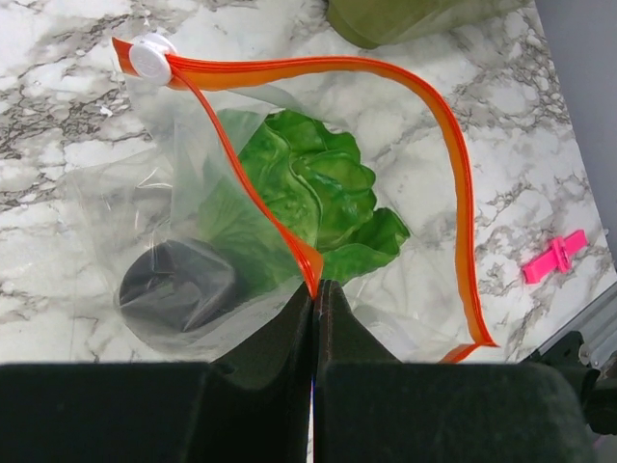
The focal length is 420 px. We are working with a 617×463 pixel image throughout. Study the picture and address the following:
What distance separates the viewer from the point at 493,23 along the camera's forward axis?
57.3 cm

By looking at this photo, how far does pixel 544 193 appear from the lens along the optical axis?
581 millimetres

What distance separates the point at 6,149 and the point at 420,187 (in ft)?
1.245

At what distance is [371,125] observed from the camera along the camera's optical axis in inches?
17.79

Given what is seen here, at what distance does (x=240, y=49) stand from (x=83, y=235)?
8.40 inches

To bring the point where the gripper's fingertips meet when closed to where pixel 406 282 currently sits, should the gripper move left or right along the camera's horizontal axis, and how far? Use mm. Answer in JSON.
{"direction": "right", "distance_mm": 103}

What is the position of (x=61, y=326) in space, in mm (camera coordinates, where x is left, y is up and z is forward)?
(174, -67, 305)

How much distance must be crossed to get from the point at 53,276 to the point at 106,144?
0.105 m

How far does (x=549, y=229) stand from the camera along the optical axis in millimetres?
578

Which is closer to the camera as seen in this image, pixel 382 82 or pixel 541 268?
pixel 382 82

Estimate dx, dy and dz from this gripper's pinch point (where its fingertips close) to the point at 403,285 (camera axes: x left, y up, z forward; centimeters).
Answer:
(-9.9, -3.8, 29.7)

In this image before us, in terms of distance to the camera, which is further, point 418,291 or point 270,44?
point 418,291

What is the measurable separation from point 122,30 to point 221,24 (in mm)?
85

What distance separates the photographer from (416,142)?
479mm

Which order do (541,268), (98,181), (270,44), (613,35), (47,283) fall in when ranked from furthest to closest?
(613,35), (541,268), (270,44), (98,181), (47,283)

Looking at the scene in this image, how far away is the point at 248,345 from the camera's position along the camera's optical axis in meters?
0.088

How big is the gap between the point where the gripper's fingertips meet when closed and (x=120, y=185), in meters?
0.243

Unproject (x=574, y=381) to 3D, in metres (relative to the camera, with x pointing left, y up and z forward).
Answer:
(-0.318, -0.180, 0.473)

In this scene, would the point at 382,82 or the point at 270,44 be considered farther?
the point at 382,82

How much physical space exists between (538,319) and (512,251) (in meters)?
0.103

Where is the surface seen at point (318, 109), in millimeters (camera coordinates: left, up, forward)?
(-11, 123, 423)

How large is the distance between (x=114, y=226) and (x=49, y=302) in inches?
2.68

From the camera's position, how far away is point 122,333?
1.054 feet

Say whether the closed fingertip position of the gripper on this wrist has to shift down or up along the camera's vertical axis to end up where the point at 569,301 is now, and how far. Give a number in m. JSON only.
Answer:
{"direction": "down", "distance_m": 0.082}

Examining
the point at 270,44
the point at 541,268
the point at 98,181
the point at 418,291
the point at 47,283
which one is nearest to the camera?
the point at 47,283

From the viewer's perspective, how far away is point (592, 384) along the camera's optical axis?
1.492 feet

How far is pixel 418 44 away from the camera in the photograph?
0.501 meters
